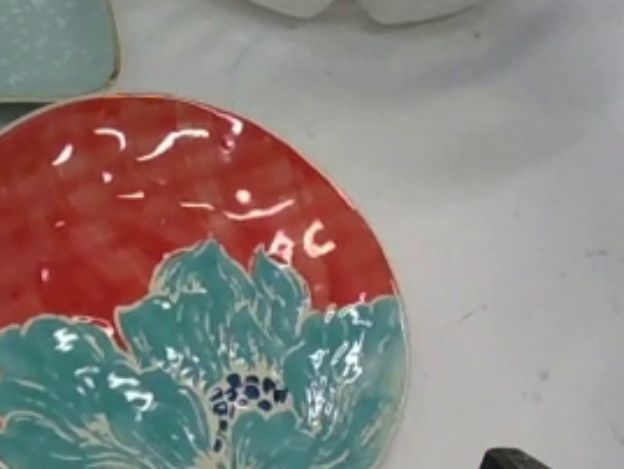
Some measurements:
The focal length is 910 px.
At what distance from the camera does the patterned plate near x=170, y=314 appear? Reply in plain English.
Looks like 401 mm.
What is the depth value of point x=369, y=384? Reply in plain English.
414 mm, roughly.
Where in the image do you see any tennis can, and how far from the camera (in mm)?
I'd need a view that shows the tennis can, and this one doesn't.
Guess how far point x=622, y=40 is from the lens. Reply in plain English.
679 mm from the camera.
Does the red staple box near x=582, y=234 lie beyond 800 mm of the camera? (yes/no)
I can't tell, because I don't see any red staple box.
